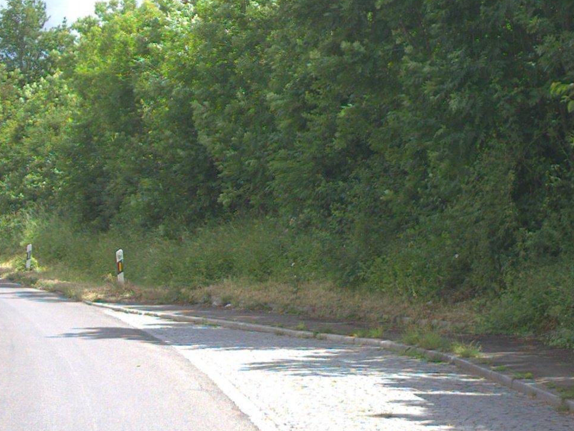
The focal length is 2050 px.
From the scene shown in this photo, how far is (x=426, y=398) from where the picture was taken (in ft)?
59.5

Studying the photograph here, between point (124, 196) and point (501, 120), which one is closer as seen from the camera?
point (501, 120)

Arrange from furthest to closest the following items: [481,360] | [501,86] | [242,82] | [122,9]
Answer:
1. [122,9]
2. [242,82]
3. [501,86]
4. [481,360]

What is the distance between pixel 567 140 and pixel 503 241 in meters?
2.52

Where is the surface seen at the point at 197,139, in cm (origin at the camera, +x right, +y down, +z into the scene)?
(-212, -177, 4814)

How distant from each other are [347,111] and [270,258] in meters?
3.69

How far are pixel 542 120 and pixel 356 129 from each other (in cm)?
427

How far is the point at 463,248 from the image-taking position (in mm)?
32053

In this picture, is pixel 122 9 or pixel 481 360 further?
pixel 122 9

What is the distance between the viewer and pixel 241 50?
48008 mm

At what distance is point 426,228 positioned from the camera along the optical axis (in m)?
34.8

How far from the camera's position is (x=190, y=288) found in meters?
40.2

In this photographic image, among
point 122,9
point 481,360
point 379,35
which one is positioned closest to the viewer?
point 481,360

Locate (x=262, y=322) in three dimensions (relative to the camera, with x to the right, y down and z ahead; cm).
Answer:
(-37, 161, 3110)

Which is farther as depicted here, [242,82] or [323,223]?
[242,82]

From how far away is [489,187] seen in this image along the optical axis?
28.4 m

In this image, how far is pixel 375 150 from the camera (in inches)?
1485

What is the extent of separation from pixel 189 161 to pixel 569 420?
111 feet

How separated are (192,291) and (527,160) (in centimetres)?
1325

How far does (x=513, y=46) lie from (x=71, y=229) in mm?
39815

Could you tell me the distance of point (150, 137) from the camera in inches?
2152

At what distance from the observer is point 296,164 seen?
129 ft

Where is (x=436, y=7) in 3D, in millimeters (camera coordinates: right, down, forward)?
(2176, -3017, 30120)
